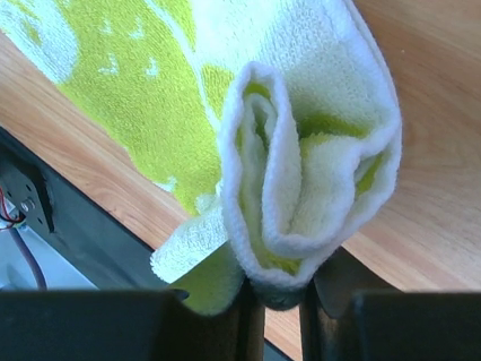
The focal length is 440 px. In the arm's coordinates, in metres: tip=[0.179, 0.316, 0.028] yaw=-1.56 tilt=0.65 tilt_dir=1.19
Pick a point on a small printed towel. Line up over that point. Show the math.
Small printed towel: pixel (180, 9)
Where the gripper would land: (305, 191)
Gap right in the image ≈ -0.037 m
Gap up in the image ≈ 0.062 m
Image right, in the arm's axes = (cos(yaw), sin(yaw)) = (cos(-1.56), sin(-1.56)) = (0.011, -1.000)
Image up, in the arm's axes = (-sin(yaw), cos(yaw)) = (1.000, 0.011)
Move = gap right · image right + gap up · image up = -0.037 · (0.011, -1.000) + 0.062 · (1.000, 0.011) = (0.062, 0.038) m
Target = tip + move = (0.179, 0.316) + (0.062, 0.038) = (0.241, 0.354) m
Length of the move = √(0.062² + 0.038²) = 0.073 m
Lined up to begin with (within 0.02 m)? 0.073 ≥ 0.02, so no
